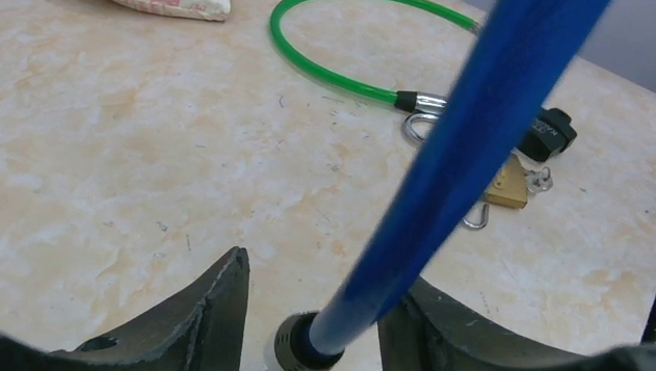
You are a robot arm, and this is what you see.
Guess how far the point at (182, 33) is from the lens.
Roughly 50cm.
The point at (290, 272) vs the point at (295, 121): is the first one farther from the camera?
No.
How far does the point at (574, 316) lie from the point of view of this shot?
Roughly 34cm.
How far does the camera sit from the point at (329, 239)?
Roughly 34cm.
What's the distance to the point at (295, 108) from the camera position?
Roughly 45cm.
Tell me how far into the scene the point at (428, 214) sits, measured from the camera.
Roughly 7cm.
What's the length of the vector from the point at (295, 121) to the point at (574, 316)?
Roughly 28cm.
